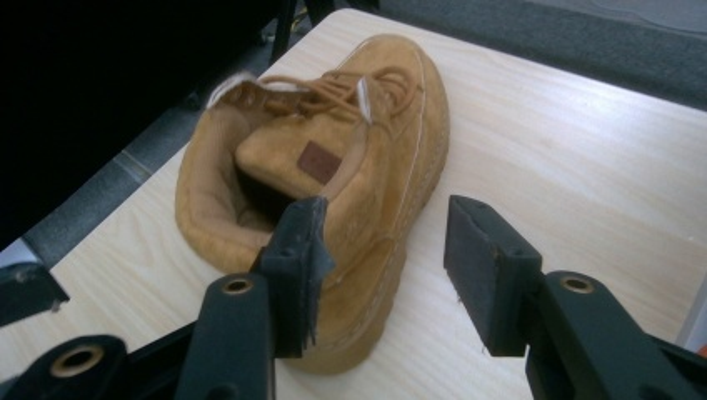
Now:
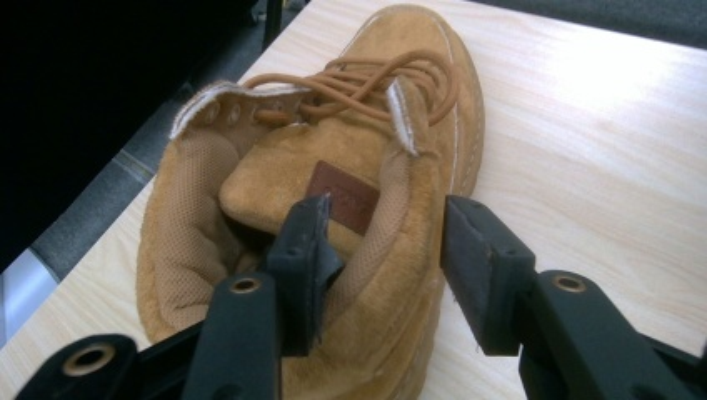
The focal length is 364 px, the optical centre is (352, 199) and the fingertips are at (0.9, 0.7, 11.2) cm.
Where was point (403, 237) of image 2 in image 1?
[358, 175]
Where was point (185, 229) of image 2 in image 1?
[212, 169]
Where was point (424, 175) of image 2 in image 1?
[376, 136]
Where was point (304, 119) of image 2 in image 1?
[302, 113]
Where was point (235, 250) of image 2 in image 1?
[241, 203]
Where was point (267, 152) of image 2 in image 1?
[272, 130]
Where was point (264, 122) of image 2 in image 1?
[271, 110]
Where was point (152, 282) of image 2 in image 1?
[187, 200]
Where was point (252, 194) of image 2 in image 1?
[259, 154]
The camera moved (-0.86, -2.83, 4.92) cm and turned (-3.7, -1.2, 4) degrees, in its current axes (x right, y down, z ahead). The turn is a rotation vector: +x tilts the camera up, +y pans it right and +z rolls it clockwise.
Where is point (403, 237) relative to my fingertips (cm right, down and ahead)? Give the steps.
Same point in image 1: (358, 175)
Lens distortion: small
Corrected for the turn = (358, 175) rotated by (3.7, 1.2, -4) degrees = (363, 151)
Disparity in y = 151 − 237 = -86 px
Pixels from centre = 151 − 199 = -48 px
Depth = (focal length × move down − pixels from centre × move ahead) / disparity = (364 × (-2.83) − (-48) × 4.92) / (-86) = (-1030.12 − (-236.16)) / (-86) = -793.96 / (-86) = 9.2 cm
Right of the camera = (x − centre x) × depth / focal length = (403 − 352) × 9.2 / 364 = 1.3 cm
Down from the camera = (y − centre y) × depth / focal length = (237 − 199) × 9.2 / 364 = 1.0 cm
Offset = (right, down, depth) − fingertips = (1.3, 1.0, 9.2) − (0.9, 0.7, 11.2) = (0.4, 0.3, -2.0) cm
Between the fingers? yes
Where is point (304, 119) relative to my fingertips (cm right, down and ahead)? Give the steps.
Same point in image 1: (302, 113)
Lens distortion: small
Corrected for the turn = (302, 113) rotated by (3.7, 1.2, -4) degrees = (302, 92)
Disparity in y = 92 − 119 = -27 px
Pixels from centre = 92 − 199 = -107 px
Depth = (focal length × move down − pixels from centre × move ahead) / disparity = (364 × (-2.83) − (-107) × 4.92) / (-27) = (-1030.12 − (-526.44)) / (-27) = -503.68 / (-27) = 18.7 cm
Right of the camera = (x − centre x) × depth / focal length = (304 − 352) × 18.7 / 364 = -2.5 cm
Down from the camera = (y − centre y) × depth / focal length = (119 − 199) × 18.7 / 364 = -4.1 cm
Offset = (right, down, depth) − fingertips = (-2.5, -4.1, 18.7) − (0.9, 0.7, 11.2) = (-3.4, -4.8, 7.5) cm
Between the fingers? no
